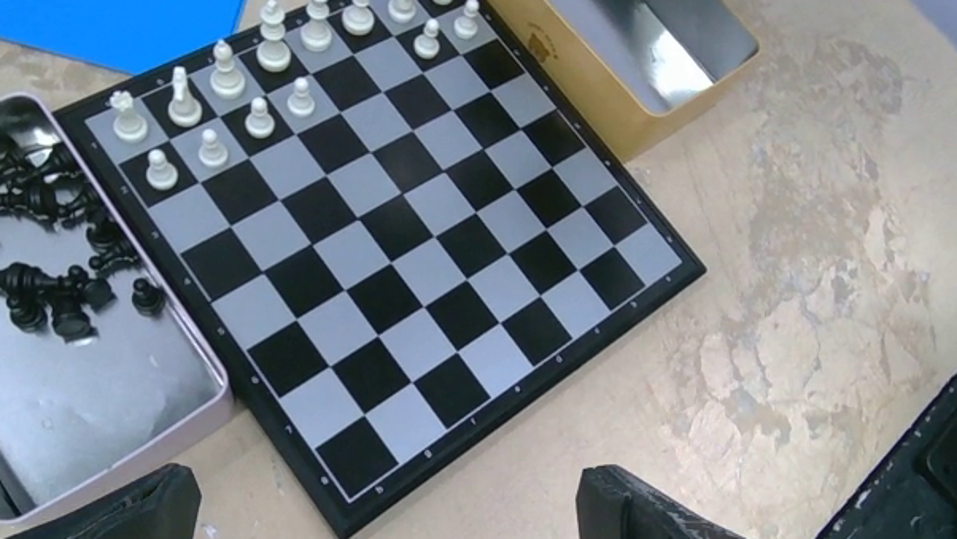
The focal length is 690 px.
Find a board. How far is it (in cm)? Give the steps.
Pixel: (418, 252)
Edges: (252, 29), (524, 406)
Size in the image = √((524 − 252)² + (406 − 29)²) = 465 px
Actual size ≈ 27.9 cm
Depth = focal length × actual size ÷ size in the image = 690 × 27.9 ÷ 465 = 41.4 cm
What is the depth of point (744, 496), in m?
0.409
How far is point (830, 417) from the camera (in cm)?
43.9
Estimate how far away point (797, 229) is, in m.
0.478
